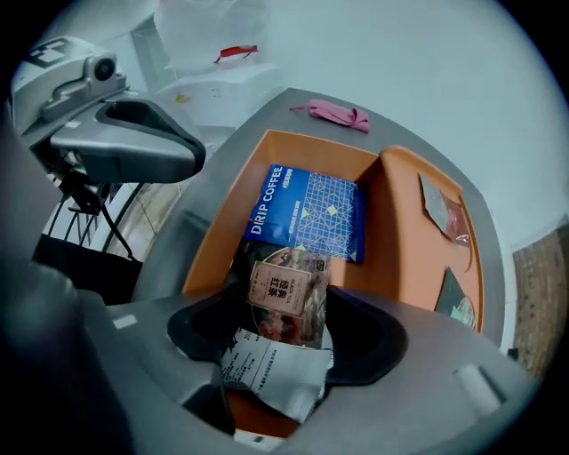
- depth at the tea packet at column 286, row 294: 9.4 centimeters
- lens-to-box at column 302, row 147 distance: 12.8 centimeters
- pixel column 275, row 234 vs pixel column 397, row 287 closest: Pixel column 397, row 287
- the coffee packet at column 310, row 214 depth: 13.1 centimeters
